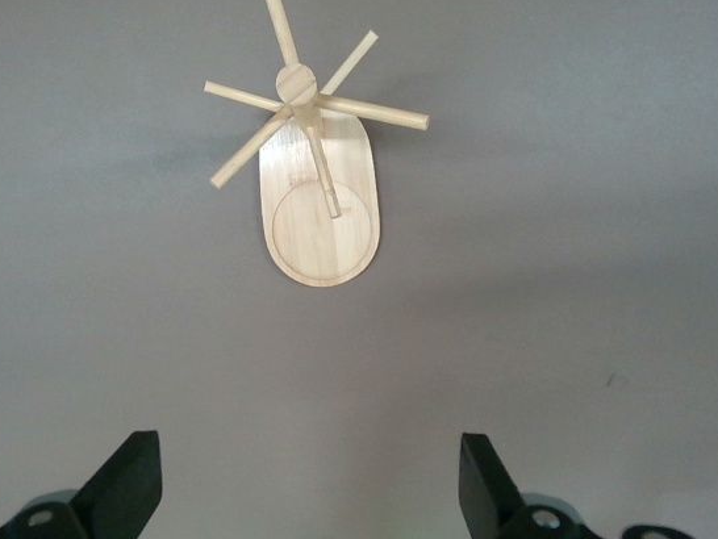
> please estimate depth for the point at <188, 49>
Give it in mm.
About 569 mm.
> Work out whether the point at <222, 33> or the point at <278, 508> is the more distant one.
The point at <278, 508>.
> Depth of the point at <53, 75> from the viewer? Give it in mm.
About 565 mm.
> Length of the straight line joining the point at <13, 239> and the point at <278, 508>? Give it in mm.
About 478 mm.
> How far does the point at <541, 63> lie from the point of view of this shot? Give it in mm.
About 596 mm.
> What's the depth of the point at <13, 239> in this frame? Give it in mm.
About 595 mm.
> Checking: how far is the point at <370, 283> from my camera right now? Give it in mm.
About 630 mm.
